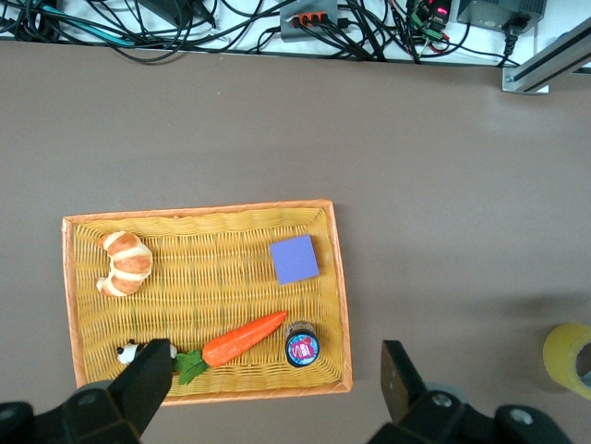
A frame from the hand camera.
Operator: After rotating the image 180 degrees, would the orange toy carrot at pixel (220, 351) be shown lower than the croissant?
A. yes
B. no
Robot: B
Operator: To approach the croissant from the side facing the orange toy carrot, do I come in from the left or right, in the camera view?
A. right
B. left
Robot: A
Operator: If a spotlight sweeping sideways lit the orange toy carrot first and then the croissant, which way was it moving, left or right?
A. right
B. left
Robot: B
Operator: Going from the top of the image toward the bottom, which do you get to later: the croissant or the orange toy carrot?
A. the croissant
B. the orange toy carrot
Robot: B
